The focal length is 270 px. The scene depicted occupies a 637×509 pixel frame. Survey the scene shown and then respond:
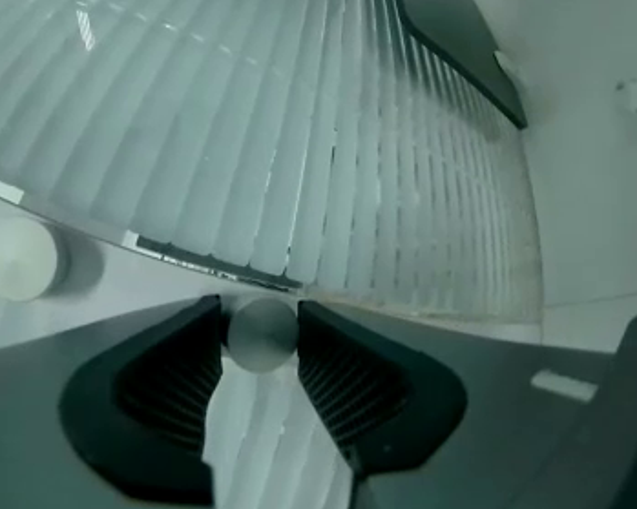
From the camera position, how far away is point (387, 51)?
0.744ft

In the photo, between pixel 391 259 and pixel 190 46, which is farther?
pixel 391 259

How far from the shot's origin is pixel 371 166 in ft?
0.630

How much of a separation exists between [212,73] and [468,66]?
0.268 m

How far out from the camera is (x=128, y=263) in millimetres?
95

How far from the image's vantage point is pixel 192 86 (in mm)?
128

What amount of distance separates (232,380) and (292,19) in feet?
0.840

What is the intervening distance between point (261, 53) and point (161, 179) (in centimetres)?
11.7

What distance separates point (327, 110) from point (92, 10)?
18.1 cm

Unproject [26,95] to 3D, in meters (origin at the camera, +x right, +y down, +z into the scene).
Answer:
(-0.150, -0.072, 0.077)

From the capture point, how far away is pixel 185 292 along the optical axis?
109 millimetres

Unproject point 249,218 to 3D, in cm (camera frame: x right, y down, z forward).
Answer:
(-3.6, -1.8, 14.2)

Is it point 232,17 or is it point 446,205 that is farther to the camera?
point 446,205

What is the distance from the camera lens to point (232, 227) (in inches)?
5.38

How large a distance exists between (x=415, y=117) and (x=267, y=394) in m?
0.239

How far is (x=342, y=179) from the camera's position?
17.7 centimetres

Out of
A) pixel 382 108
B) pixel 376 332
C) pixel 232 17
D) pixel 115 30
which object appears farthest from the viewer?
pixel 382 108

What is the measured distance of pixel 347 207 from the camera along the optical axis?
17.7 centimetres

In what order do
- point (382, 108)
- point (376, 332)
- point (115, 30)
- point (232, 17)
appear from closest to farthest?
point (376, 332), point (115, 30), point (232, 17), point (382, 108)

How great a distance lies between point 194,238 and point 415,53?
29.9 centimetres

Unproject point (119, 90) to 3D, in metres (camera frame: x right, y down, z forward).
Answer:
(-0.107, -0.084, 0.105)

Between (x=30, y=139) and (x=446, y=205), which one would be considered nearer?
(x=30, y=139)

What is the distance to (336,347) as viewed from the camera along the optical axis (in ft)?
0.293
